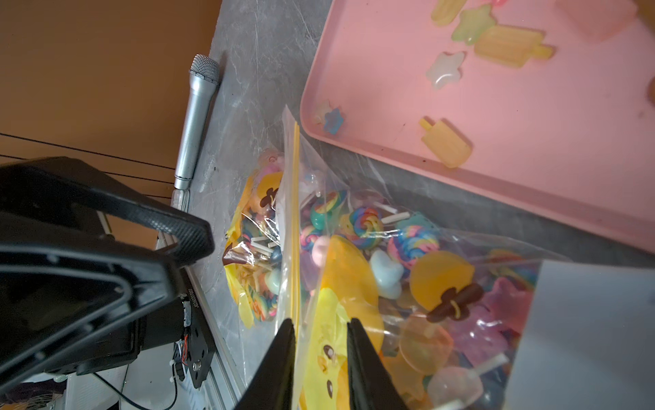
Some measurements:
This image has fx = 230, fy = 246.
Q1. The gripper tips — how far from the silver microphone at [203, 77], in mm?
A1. The fingertips are 433 mm from the silver microphone at [203, 77].

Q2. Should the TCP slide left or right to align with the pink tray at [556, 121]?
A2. I'd say right.

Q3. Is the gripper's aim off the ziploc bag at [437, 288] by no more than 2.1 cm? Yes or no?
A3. No

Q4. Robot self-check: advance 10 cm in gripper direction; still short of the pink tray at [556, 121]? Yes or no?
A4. No

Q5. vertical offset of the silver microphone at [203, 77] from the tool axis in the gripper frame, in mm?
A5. In the end effector's frame, the vertical correction needed to align with the silver microphone at [203, 77] is 87 mm up.

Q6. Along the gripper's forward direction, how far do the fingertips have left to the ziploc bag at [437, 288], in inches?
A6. 0.5 in ahead.

